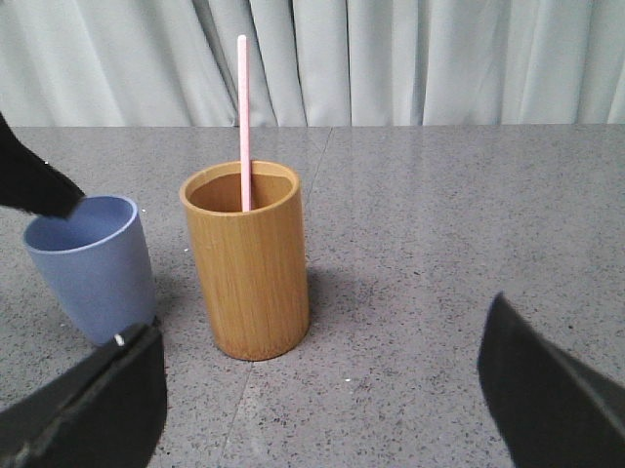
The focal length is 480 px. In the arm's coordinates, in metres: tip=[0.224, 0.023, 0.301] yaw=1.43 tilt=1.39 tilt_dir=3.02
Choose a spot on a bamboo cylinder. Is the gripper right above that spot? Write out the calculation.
Bamboo cylinder: at (250, 257)
Where the gripper would land: below the image
Gap right in the image ≈ -0.051 m
Gap up in the image ≈ 0.169 m
Image right, in the arm's axes = (cos(yaw), sin(yaw)) = (cos(1.43), sin(1.43)) = (0.140, 0.990)
Image up, in the arm's axes = (-sin(yaw), cos(yaw)) = (-0.990, 0.140)
Move = gap right × image right + gap up × image up = -0.051 × (0.140, 0.990) + 0.169 × (-0.990, 0.140) = (-0.174, -0.027) m
Target = tip + move = (0.224, 0.023) + (-0.174, -0.027) = (0.050, -0.004) m
Length of the move = √((-0.174)² + (-0.027)²) = 0.176 m
Lined up (within 0.02 m)? 0.176 ≥ 0.02, so no
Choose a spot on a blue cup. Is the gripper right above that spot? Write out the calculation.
Blue cup: at (92, 257)
Where the gripper would land: below the image
Gap right in the image ≈ -0.160 m
Gap up in the image ≈ 0.183 m
Image right, in the arm's axes = (cos(yaw), sin(yaw)) = (cos(1.43), sin(1.43)) = (0.140, 0.990)
Image up, in the arm's axes = (-sin(yaw), cos(yaw)) = (-0.990, 0.140)
Move = gap right × image right + gap up × image up = -0.160 × (0.140, 0.990) + 0.183 × (-0.990, 0.140) = (-0.204, -0.133) m
Target = tip + move = (0.224, 0.023) + (-0.204, -0.133) = (0.020, -0.110) m
Length of the move = √((-0.204)² + (-0.133)²) = 0.244 m
Lined up (within 0.02 m)? 0.244 ≥ 0.02, so no
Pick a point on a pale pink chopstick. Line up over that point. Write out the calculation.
Pale pink chopstick: at (241, 43)
Where the gripper would land: below the image
Gap right in the image ≈ -0.048 m
Gap up in the image ≈ 0.271 m
Image right, in the arm's axes = (cos(yaw), sin(yaw)) = (cos(1.43), sin(1.43)) = (0.140, 0.990)
Image up, in the arm's axes = (-sin(yaw), cos(yaw)) = (-0.990, 0.140)
Move = gap right × image right + gap up × image up = -0.048 × (0.140, 0.990) + 0.271 × (-0.990, 0.140) = (-0.275, -0.010) m
Target = tip + move = (0.224, 0.023) + (-0.275, -0.010) = (-0.051, 0.013) m
Length of the move = √((-0.275)² + (-0.010)²) = 0.275 m
Lined up already (within 0.02 m)? 0.275 ≥ 0.02, so no
